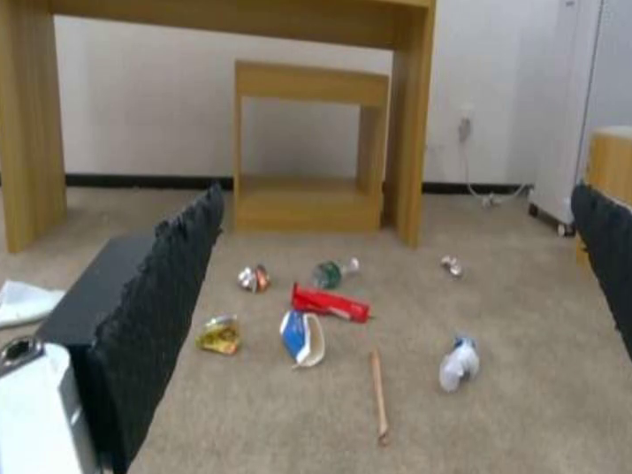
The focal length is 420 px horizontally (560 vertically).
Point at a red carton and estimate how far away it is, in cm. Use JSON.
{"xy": [330, 302], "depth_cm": 113.4}
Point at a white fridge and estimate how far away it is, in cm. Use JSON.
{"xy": [620, 53], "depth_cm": 174.1}
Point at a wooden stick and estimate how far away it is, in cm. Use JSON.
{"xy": [377, 393], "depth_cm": 88.1}
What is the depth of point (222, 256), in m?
1.39
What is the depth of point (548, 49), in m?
2.29
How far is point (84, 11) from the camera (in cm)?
149.6
